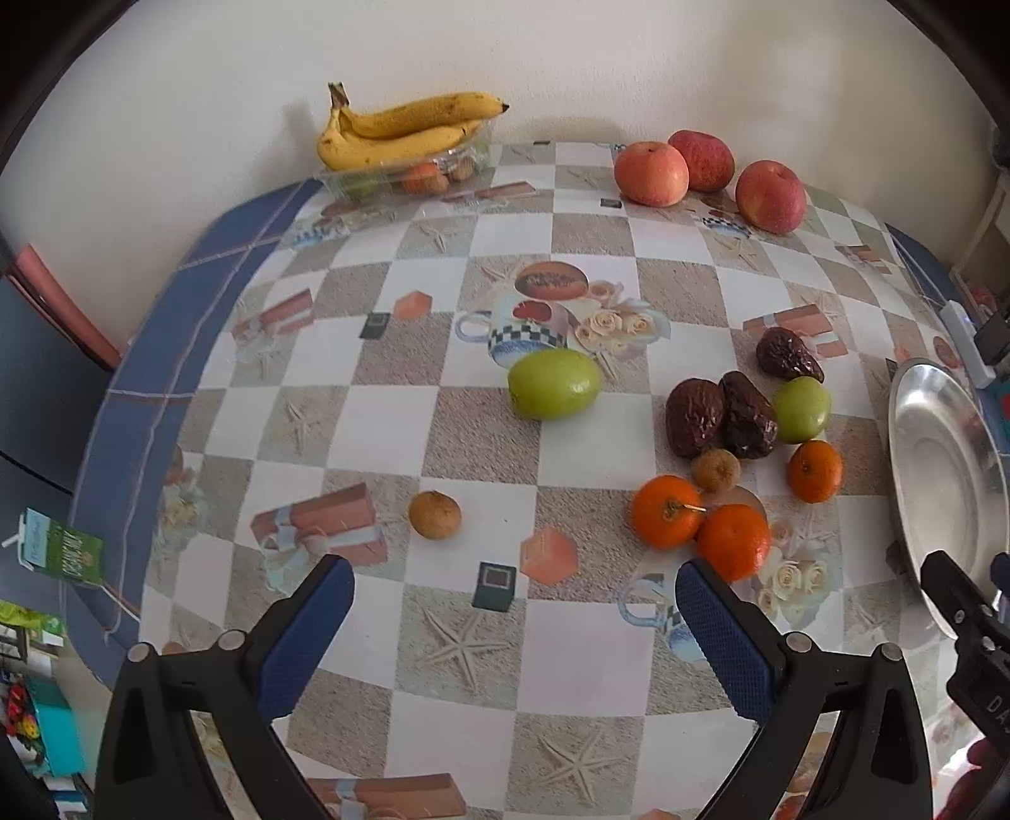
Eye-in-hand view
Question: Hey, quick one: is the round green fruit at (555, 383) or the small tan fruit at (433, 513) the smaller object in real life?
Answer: the small tan fruit

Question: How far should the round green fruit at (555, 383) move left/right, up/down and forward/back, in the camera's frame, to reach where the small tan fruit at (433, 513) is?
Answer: 62 mm left, 66 mm down and 11 mm back

